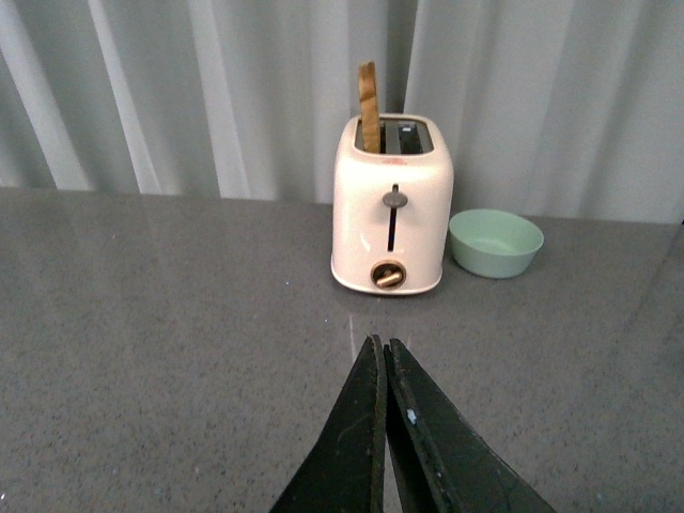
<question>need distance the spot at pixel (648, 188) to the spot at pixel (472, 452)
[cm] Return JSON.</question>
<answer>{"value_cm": 77.1}</answer>
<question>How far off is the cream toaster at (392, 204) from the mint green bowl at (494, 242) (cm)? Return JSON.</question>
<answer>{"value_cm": 27.6}</answer>
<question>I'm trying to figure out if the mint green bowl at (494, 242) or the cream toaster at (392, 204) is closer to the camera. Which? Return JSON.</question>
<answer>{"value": "cream toaster"}</answer>
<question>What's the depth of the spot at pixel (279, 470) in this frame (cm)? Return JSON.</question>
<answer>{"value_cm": 32.7}</answer>
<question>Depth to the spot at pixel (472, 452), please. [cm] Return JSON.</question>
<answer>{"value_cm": 6.4}</answer>
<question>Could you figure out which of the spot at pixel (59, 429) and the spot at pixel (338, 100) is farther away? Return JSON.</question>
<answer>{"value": "spot at pixel (338, 100)"}</answer>
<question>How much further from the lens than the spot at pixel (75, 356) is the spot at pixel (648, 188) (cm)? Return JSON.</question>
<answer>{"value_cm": 23.6}</answer>
